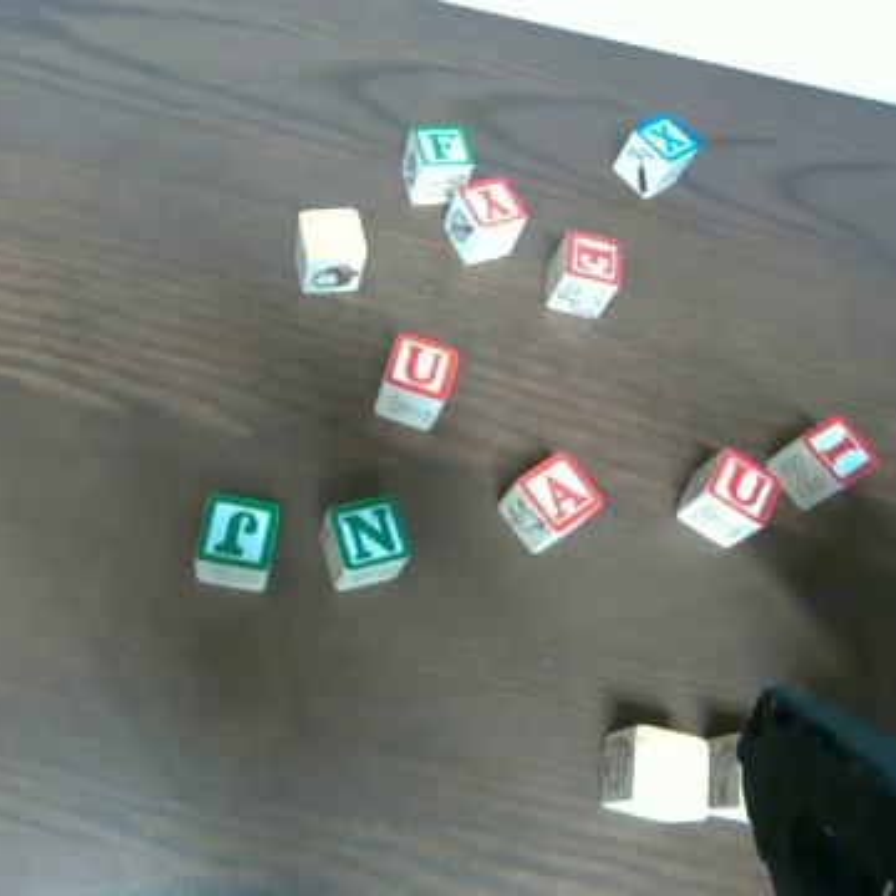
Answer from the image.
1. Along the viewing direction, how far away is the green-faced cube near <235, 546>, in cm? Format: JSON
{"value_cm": 32.6}
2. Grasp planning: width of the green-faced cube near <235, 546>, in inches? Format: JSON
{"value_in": 1.2}
